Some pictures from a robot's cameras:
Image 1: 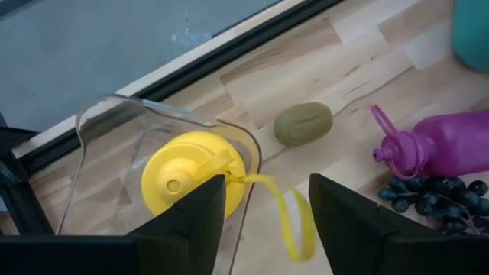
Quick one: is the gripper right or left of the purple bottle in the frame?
Left.

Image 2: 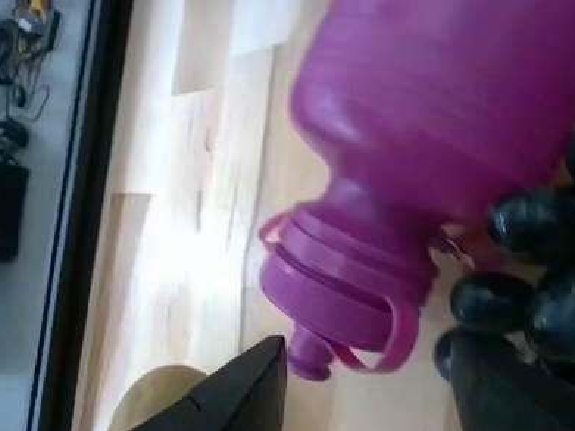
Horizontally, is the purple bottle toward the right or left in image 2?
Right.

